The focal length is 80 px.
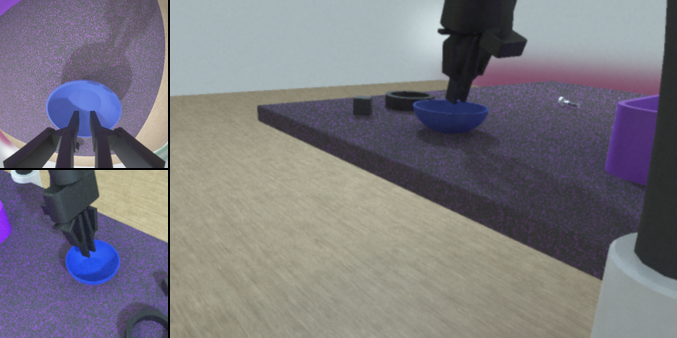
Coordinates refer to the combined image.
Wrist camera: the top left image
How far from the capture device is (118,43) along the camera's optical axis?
10.6 centimetres

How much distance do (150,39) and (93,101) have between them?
0.510 ft

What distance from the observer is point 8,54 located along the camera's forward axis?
116mm

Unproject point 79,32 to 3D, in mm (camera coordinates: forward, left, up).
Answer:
(103, 6, 75)

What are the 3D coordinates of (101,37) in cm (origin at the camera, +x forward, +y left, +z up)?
(10.5, -2.6, 6.8)

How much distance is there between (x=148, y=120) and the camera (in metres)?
1.075

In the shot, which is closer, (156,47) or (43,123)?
(156,47)

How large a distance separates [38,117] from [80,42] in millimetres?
195

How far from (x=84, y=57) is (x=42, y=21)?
9.7 cm

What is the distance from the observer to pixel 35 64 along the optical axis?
124 mm

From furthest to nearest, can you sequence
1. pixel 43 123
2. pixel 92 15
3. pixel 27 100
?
pixel 43 123, pixel 27 100, pixel 92 15

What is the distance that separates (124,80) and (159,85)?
99 millimetres

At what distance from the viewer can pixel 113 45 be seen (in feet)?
0.353

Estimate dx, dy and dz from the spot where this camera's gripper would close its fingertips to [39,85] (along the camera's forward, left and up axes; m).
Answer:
(0.040, 0.085, 0.041)

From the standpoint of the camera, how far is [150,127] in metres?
1.175

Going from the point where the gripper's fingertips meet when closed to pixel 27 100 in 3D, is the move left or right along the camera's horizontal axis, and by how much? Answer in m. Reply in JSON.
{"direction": "left", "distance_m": 0.132}

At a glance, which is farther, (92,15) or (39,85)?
(39,85)

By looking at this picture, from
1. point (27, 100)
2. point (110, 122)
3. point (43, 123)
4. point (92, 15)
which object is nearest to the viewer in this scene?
point (92, 15)

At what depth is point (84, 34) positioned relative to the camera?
0.104 meters

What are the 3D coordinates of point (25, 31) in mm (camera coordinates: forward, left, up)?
(100, 105, 95)

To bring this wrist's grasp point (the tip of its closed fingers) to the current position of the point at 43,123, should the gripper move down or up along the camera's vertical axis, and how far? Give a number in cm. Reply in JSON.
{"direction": "down", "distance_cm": 6.2}

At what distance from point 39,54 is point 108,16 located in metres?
0.127

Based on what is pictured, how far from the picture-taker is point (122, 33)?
99mm

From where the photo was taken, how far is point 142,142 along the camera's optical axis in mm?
1422

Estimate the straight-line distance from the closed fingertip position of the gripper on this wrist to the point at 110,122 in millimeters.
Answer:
60

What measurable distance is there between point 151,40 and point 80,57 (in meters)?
0.133
